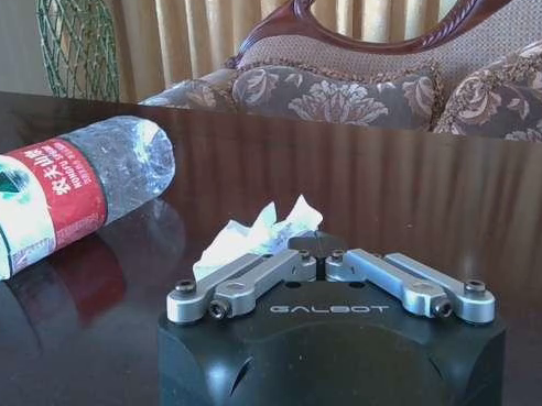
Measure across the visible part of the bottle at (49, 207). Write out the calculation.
Actual span ≈ 5.8 cm
Edge pixels: (20, 150), (68, 243)
Span in the image = √((68 − 20)² + (243 − 150)²) = 105 px
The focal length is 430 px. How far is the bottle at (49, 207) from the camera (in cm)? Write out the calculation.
Distance from the camera = focal length × actual span ÷ span in the image = 430 × 5.8 ÷ 105 = 23.8 cm
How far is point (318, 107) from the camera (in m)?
1.404
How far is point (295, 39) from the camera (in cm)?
162.1
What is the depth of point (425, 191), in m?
0.309
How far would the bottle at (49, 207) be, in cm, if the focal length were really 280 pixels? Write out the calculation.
Distance from the camera = focal length × actual span ÷ span in the image = 280 × 5.8 ÷ 105 = 15.5 cm
